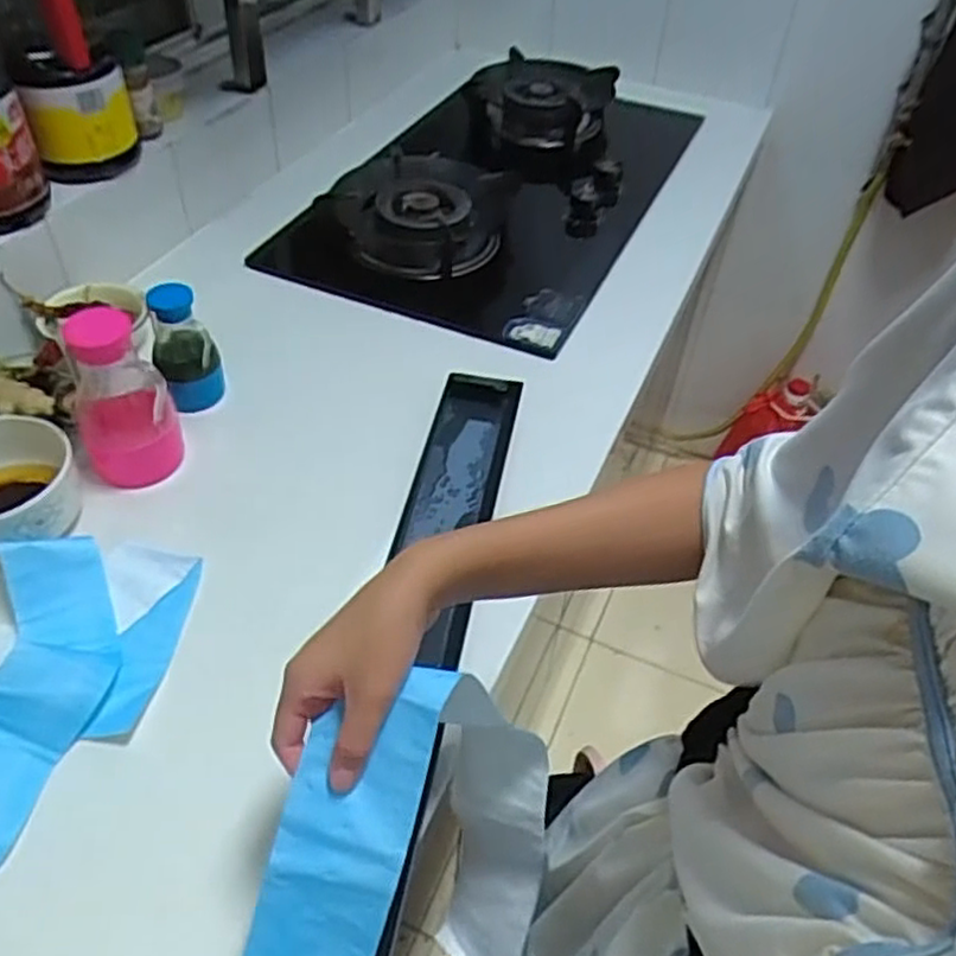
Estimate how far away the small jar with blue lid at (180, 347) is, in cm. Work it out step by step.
Edges: (154, 285), (209, 409)
Physical size ≈ 12.9 cm
Size in the image = √((209 − 154)² + (409 − 285)²) = 136 px
Focal length ≈ 810 px
Depth = focal length × physical size / size in the image = 810 × 12.9 / 136 = 76.8 cm
